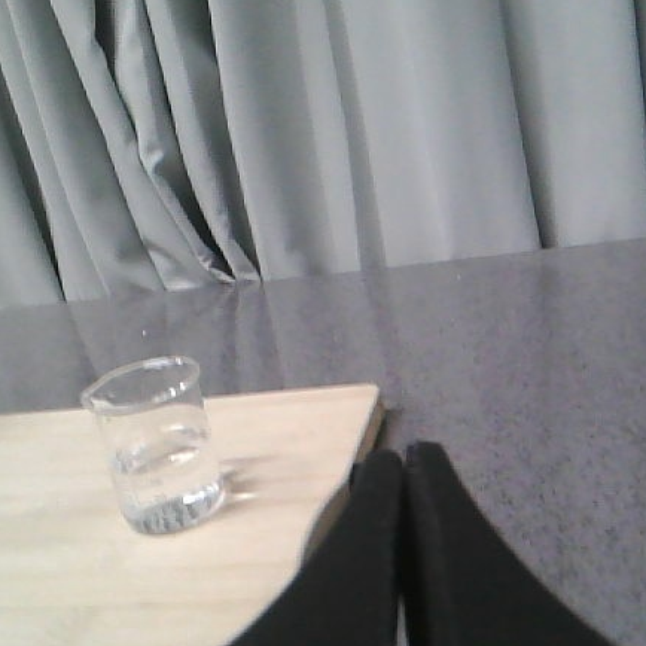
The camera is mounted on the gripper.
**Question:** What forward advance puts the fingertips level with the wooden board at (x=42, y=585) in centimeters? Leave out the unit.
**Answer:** 13.9

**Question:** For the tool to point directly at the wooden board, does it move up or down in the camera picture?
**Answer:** down

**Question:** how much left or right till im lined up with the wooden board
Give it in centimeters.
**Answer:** left: 14.4

